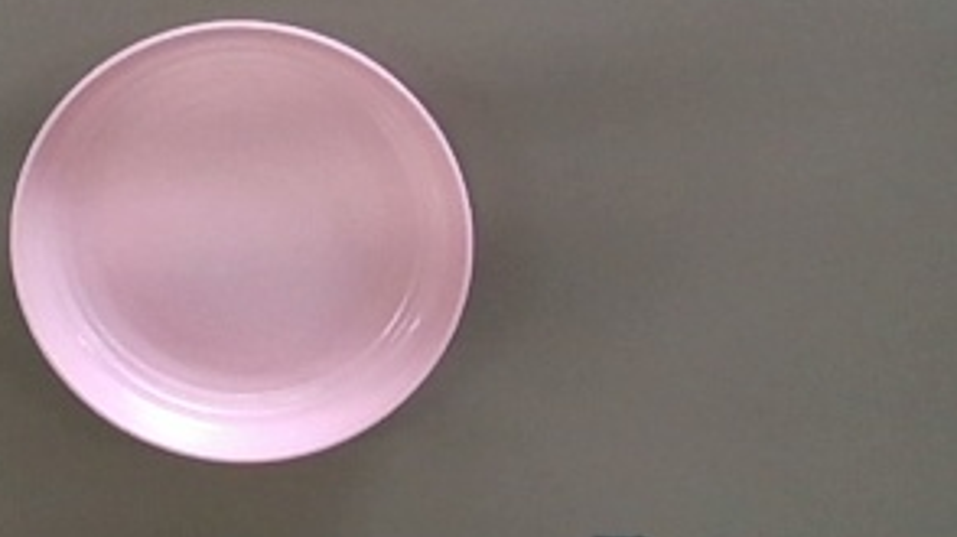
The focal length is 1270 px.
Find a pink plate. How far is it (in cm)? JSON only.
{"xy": [242, 206], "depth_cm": 55.9}
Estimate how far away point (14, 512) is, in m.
0.592
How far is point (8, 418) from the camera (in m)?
0.582
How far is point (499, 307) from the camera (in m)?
0.571
